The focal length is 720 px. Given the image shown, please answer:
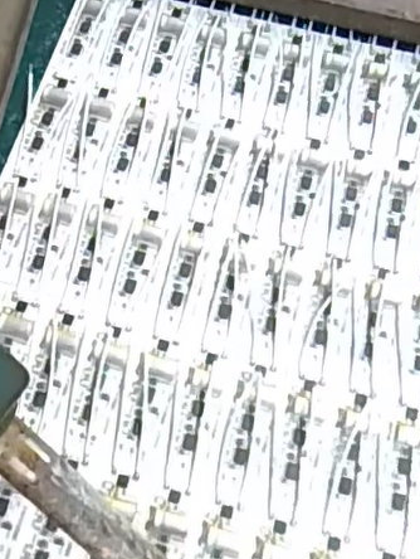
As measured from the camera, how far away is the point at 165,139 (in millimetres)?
286

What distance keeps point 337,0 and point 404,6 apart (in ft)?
0.090

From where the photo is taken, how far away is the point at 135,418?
0.260 metres

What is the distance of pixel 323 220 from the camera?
0.911ft

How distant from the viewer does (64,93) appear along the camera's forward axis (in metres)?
0.292

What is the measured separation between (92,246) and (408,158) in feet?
0.420

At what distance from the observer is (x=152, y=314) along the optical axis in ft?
0.885

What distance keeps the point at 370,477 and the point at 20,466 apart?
0.122 metres

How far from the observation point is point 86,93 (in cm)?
29.3

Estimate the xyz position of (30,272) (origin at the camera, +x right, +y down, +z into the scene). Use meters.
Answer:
(-0.067, -0.003, 0.273)

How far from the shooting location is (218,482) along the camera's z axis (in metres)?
0.254

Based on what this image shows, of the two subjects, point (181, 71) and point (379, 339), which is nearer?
point (379, 339)

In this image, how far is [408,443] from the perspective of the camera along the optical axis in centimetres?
25.4

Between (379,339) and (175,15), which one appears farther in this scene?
(175,15)

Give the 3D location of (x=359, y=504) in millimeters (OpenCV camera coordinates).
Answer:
(49, 73, 251)

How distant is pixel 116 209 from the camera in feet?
0.914

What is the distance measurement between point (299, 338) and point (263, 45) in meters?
0.123

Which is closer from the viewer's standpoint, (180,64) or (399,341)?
(399,341)

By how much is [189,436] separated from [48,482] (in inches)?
3.02

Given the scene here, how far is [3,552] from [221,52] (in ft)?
0.661

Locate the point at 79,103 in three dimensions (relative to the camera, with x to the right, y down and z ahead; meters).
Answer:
(-0.054, -0.072, 0.291)
